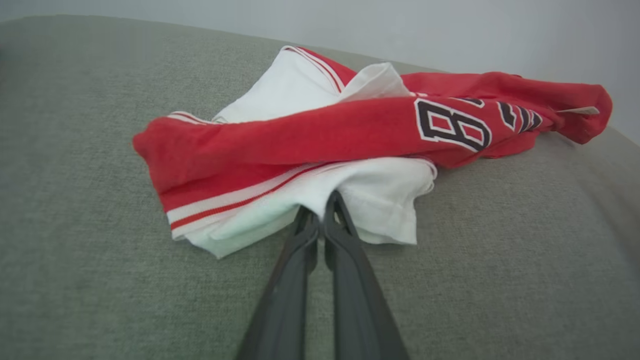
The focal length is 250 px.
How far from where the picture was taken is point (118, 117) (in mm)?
164

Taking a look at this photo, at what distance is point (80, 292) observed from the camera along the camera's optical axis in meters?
0.099

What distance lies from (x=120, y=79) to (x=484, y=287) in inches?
11.79

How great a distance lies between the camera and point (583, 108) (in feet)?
0.796

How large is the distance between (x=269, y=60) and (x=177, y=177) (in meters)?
0.204

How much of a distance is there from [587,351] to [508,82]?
0.670ft

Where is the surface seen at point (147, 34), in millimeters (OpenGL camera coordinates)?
(-184, 156, -262)

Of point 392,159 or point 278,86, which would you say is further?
point 278,86

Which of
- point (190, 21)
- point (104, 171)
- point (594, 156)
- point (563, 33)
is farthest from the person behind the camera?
point (563, 33)

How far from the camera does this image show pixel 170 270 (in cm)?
11.2

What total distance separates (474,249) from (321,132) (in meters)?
0.122

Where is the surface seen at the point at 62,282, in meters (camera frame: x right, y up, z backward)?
(-0.112, -0.045, -0.100)

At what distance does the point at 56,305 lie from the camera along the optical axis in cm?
9.5

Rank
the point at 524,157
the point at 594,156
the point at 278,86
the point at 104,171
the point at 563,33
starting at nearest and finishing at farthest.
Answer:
the point at 104,171 < the point at 278,86 < the point at 524,157 < the point at 594,156 < the point at 563,33

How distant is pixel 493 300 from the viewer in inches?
5.41

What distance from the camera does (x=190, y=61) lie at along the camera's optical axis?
0.236 meters

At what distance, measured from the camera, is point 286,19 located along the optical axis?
1.640ft

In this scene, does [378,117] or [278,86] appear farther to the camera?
[278,86]

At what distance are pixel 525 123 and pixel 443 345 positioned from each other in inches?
7.24

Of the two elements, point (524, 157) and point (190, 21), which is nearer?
point (524, 157)

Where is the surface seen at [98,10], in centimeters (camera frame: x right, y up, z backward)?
(-40.6, 31.2, -43.7)

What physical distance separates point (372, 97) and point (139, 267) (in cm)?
14.9

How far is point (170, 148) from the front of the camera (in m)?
0.113
